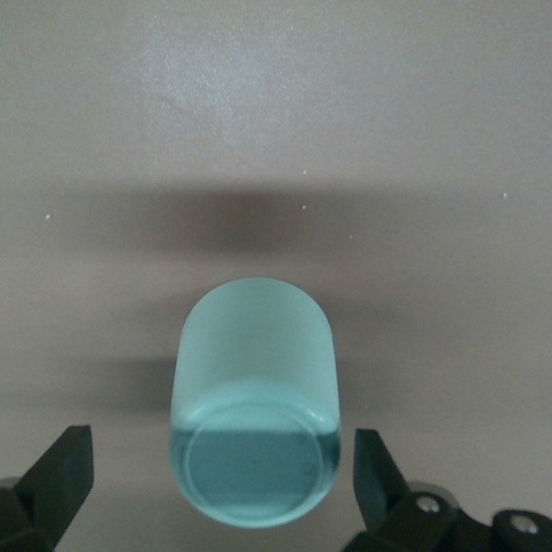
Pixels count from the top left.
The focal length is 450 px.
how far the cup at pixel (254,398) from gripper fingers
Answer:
39 mm
